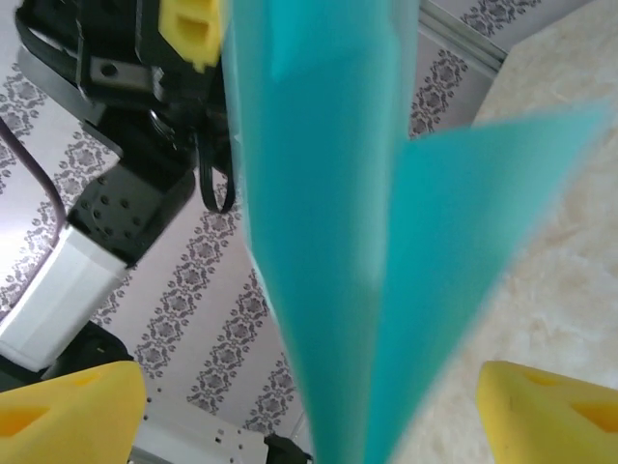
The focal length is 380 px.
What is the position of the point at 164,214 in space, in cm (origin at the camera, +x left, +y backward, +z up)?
(9.8, -25.6, 1.5)

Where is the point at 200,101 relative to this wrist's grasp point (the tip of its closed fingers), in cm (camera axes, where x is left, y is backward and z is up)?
(4.1, -4.7, 8.5)

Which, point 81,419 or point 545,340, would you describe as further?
point 545,340

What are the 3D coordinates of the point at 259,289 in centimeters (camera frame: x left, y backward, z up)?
(9.8, -74.1, -10.4)

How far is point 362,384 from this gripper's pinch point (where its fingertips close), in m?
0.027

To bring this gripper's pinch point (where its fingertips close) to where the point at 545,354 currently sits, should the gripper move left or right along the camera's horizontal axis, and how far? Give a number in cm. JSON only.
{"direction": "right", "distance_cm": 20.8}

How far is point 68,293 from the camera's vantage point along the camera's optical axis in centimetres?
28.9

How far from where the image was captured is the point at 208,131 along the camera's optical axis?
194 mm

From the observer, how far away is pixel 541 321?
353 millimetres

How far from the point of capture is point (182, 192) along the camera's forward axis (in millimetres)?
262

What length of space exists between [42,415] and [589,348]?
36.1 cm

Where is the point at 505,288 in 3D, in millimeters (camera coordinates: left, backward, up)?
(-216, -415, -58)

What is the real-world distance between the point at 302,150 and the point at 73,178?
0.744 meters

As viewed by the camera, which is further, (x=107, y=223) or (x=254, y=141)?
(x=107, y=223)

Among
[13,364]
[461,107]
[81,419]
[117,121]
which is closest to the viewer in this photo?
[81,419]

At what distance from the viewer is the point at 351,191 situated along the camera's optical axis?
0.226ft

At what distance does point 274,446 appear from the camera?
451 mm

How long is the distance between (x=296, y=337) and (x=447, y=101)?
773mm

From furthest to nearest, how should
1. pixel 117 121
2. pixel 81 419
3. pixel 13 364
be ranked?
pixel 13 364 > pixel 117 121 > pixel 81 419

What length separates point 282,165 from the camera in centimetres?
7.0

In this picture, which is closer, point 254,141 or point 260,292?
point 254,141

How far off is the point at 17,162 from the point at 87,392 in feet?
2.540

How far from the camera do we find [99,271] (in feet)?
0.895

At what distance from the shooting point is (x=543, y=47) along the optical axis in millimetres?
567

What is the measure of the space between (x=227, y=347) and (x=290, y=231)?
0.723 meters

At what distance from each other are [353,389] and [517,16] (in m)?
0.770

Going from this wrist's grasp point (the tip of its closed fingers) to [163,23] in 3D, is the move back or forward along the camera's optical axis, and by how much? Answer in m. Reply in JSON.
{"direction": "forward", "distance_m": 0.020}
